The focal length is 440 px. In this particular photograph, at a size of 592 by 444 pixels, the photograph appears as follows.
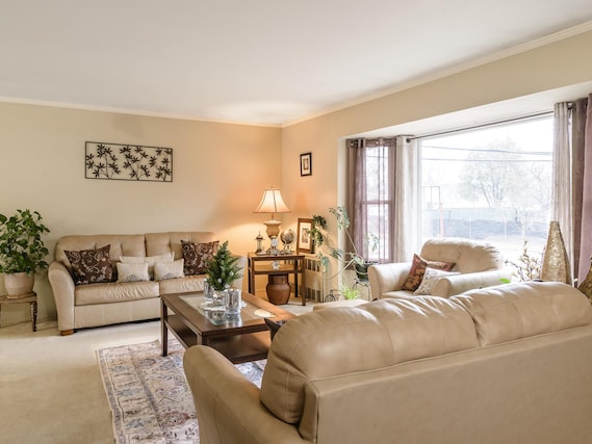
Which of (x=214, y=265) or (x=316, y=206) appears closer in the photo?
(x=214, y=265)

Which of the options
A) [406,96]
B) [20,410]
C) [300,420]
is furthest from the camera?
[406,96]

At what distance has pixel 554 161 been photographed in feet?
11.6

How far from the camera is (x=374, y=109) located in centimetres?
479

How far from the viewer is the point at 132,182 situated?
5.54 metres

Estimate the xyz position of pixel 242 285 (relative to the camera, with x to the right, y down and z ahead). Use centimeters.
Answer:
(-74, 88, 614)

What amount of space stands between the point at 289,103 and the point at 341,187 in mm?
1193

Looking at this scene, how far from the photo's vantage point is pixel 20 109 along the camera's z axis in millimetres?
4928

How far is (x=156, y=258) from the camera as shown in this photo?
5135 mm

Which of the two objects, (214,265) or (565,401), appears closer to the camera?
(565,401)

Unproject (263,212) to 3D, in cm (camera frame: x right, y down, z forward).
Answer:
(-43, -13, 594)

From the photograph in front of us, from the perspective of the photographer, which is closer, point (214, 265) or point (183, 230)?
point (214, 265)

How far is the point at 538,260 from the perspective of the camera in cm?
381

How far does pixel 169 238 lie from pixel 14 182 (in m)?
1.76

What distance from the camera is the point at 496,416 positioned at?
135 cm

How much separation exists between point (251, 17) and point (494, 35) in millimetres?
1728

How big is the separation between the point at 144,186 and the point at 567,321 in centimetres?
506

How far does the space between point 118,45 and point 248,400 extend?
2.98 m

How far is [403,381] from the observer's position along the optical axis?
3.81 feet

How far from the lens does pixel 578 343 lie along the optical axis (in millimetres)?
1466

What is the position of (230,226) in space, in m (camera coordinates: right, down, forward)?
(-0.92, 0.06, 6.21)

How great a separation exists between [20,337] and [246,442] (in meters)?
4.06

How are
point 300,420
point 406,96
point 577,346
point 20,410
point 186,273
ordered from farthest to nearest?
point 186,273
point 406,96
point 20,410
point 577,346
point 300,420
